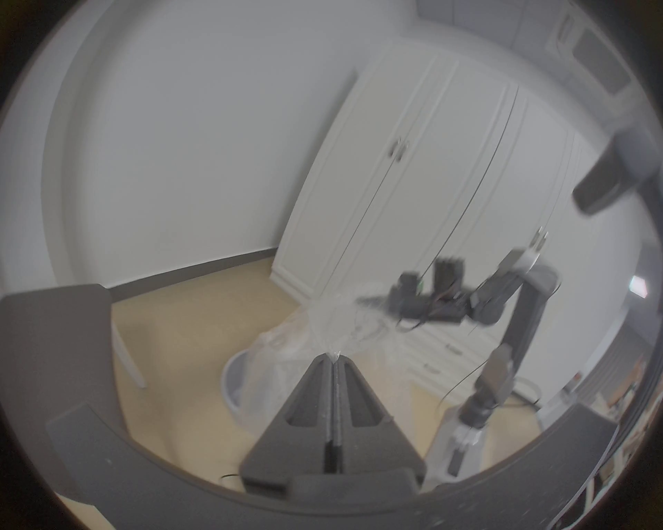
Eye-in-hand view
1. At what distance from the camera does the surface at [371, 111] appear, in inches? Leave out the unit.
28.1
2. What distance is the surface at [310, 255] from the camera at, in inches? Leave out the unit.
40.9
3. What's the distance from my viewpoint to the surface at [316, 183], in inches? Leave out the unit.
36.4
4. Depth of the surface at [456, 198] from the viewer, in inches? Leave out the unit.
26.0
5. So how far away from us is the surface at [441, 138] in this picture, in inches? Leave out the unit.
24.4
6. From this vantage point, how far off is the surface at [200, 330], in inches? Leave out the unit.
26.2
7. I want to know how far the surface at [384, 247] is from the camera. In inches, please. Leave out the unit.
33.6
